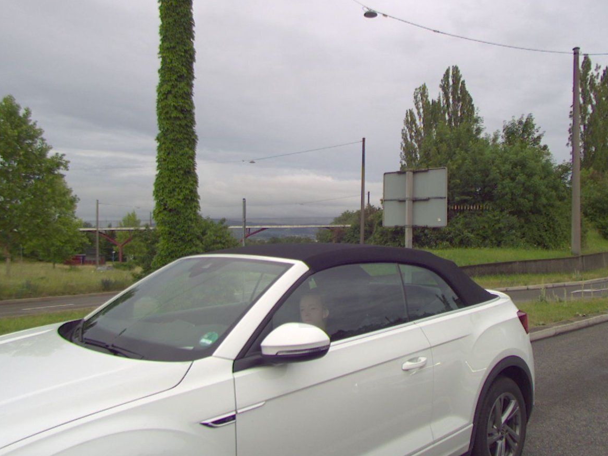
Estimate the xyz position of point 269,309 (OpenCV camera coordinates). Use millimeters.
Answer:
(-259, 592, 3926)

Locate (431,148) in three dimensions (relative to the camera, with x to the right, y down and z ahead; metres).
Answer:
(9.90, -5.94, 40.48)

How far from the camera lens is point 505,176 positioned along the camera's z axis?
3292 centimetres

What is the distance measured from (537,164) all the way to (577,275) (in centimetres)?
1040

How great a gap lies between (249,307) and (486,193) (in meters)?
33.0

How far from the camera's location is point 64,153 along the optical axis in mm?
30822

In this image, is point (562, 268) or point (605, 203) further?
point (605, 203)

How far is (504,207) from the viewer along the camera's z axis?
33741mm

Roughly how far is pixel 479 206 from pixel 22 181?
2745 centimetres

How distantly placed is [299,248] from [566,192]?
3624 centimetres

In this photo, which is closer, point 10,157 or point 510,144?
point 10,157

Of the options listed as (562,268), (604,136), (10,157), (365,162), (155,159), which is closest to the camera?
(155,159)

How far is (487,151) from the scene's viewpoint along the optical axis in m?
32.7

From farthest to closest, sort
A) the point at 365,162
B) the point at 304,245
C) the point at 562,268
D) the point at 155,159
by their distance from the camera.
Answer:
the point at 365,162, the point at 562,268, the point at 155,159, the point at 304,245

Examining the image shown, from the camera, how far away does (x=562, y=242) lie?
105 ft

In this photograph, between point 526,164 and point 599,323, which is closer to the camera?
point 599,323

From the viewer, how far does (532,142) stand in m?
38.2

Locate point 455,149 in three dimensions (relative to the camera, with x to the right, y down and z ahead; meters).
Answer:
(11.05, -5.49, 37.97)

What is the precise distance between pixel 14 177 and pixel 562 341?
98.0 ft

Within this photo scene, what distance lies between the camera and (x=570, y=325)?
9.67 metres

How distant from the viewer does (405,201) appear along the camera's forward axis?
14.4 metres

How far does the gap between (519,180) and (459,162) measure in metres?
4.13

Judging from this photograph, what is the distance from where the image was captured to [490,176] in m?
32.7
